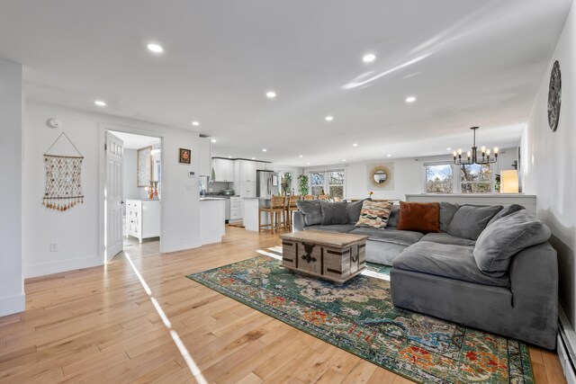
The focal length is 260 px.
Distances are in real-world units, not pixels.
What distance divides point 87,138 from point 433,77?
451cm

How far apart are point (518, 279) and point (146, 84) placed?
12.2 feet

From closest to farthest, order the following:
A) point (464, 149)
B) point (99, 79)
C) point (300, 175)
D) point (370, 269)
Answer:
point (99, 79)
point (370, 269)
point (464, 149)
point (300, 175)

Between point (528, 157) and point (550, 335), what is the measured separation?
3691 mm

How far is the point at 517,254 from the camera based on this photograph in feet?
5.80

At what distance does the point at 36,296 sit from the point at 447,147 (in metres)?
8.45

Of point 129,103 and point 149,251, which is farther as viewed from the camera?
point 149,251

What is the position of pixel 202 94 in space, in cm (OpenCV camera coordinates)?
(-104, -118, 310)

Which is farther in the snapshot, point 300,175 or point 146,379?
point 300,175

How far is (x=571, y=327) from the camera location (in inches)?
62.3

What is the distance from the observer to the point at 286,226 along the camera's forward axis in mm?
6934

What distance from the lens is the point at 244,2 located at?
159 cm

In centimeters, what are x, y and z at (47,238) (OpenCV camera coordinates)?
(-312, 61, 332)

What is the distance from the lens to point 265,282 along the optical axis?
9.48 feet

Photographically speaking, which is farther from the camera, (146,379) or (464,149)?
(464,149)

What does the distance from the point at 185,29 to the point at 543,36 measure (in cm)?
273

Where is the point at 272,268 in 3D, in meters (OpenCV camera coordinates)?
(-0.21, 1.02, 3.42)

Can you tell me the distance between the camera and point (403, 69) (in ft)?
8.16

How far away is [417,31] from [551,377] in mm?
2321

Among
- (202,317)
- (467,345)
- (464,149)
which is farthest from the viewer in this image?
(464,149)

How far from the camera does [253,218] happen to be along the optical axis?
6844mm

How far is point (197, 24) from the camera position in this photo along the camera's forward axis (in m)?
1.81

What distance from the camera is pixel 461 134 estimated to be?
5281 mm
